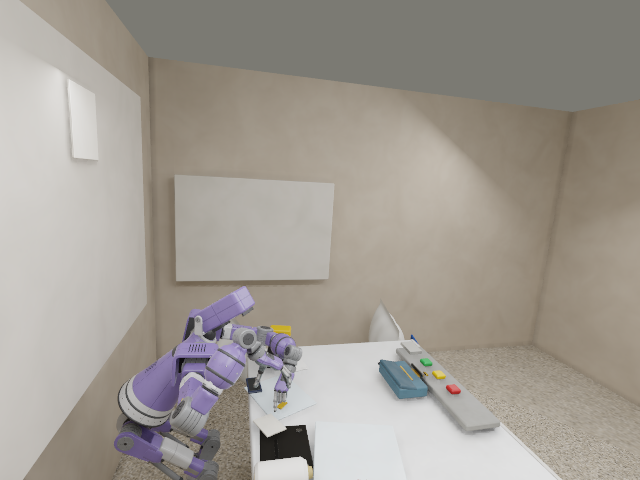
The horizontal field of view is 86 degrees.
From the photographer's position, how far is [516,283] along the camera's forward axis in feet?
12.924

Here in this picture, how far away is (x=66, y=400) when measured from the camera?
3.933 feet

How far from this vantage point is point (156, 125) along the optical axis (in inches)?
110.31

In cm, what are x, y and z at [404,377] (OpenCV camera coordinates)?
(43.9, 71.5, 178.0)

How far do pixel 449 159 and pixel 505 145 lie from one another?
2.179 feet

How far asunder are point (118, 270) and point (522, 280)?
4036 mm

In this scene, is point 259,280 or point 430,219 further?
point 430,219

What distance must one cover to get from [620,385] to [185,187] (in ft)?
14.142

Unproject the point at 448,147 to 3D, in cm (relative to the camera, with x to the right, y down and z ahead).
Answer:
(128.8, -92.7, 343.5)

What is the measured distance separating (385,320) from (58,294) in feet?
7.805

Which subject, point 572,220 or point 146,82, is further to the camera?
point 572,220

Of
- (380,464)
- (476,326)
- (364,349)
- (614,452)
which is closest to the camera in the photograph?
(380,464)

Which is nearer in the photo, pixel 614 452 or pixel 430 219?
pixel 614 452

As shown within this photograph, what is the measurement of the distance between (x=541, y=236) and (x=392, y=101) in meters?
2.333

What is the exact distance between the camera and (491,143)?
11.606ft

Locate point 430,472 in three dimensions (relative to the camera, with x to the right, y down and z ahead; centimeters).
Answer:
(41.8, 88.0, 129.6)

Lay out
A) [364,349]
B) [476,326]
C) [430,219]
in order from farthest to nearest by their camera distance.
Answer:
[476,326]
[430,219]
[364,349]

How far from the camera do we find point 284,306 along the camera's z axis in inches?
131.54

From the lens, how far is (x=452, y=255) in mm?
3674

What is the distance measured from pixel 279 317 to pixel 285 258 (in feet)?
2.120

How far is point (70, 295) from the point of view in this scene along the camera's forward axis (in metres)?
1.216

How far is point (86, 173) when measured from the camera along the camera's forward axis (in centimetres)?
132.9

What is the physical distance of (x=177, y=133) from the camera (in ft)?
9.344
